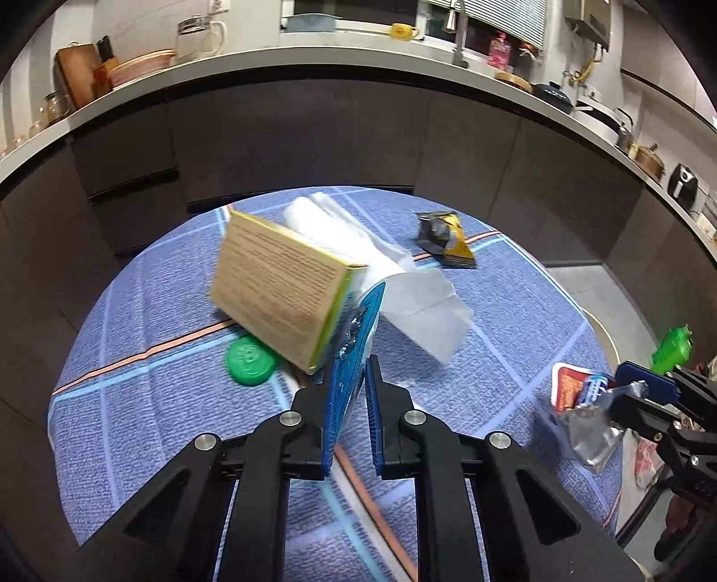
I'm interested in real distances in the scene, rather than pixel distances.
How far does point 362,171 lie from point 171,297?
0.638m

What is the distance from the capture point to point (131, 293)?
0.708 feet

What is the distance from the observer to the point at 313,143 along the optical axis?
0.619m

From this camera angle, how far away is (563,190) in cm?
84.4

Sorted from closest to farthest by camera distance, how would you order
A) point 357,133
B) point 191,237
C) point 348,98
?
point 191,237
point 348,98
point 357,133

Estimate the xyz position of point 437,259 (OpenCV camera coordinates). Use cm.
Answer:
(9.0, -4.3, 28.0)

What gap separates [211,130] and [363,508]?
76.0 centimetres

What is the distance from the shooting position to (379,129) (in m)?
0.618

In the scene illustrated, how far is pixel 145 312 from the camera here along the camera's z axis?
0.204 meters

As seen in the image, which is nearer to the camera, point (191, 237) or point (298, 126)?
point (191, 237)

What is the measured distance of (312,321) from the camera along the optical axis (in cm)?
15.9

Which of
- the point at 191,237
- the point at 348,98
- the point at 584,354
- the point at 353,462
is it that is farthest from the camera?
the point at 348,98

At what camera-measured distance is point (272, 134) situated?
576 millimetres

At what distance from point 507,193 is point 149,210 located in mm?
1196

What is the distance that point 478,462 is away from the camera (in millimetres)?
65

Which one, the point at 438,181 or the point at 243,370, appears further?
the point at 438,181

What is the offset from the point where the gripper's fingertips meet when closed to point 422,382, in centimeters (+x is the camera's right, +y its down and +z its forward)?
(5.1, 2.4, 5.7)

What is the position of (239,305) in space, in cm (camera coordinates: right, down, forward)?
(-8.0, 0.4, 18.3)

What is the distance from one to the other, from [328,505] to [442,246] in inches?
9.69

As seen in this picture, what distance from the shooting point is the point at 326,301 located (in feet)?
0.508

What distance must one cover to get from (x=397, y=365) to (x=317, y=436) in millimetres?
128

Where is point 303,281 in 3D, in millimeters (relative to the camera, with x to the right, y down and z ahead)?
(-29, -11, 159)

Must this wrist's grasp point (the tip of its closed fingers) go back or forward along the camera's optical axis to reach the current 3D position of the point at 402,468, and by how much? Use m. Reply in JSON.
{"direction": "back", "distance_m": 0.065}

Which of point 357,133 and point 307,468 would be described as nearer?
point 307,468

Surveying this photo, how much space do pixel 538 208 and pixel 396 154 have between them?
0.698m

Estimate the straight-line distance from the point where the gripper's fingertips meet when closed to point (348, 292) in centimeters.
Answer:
4.7

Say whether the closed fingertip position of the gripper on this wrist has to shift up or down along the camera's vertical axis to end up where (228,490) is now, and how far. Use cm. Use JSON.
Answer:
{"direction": "down", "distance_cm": 2.2}
